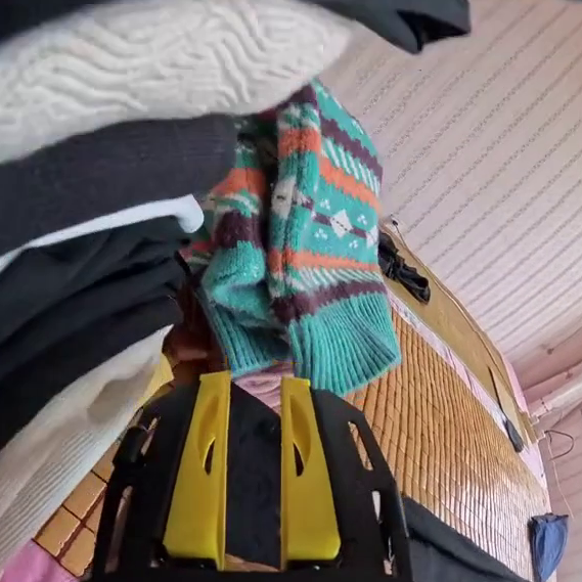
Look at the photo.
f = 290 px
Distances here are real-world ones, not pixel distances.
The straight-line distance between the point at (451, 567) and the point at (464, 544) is 87 millimetres.
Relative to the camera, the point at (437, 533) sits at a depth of 391 millimetres.
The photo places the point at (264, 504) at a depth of 272 millimetres.
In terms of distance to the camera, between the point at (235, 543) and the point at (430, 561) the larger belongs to the point at (430, 561).
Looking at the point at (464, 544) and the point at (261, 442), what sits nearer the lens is the point at (261, 442).
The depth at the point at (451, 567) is 358 millimetres.
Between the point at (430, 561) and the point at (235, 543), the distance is 423 millimetres.
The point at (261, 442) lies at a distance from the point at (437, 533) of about 437 millimetres.
